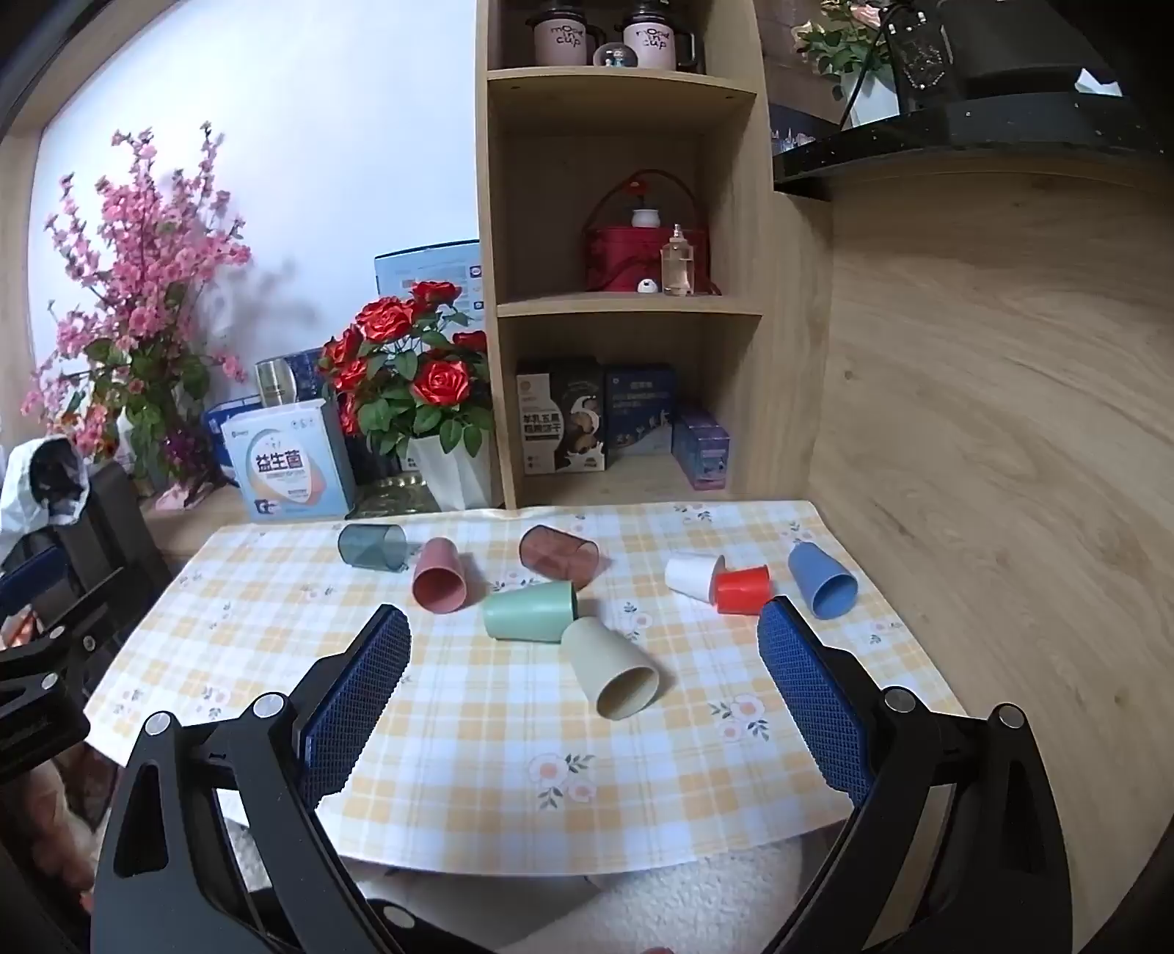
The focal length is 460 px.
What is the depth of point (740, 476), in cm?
76.9
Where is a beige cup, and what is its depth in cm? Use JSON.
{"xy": [617, 674], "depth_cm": 37.3}
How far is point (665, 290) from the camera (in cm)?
66.4
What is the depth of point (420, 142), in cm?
72.2
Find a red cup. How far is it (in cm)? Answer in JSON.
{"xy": [743, 591], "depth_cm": 49.4}
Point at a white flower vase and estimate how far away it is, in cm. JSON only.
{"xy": [458, 478], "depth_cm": 71.7}
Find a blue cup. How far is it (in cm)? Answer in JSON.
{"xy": [829, 588], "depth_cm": 50.6}
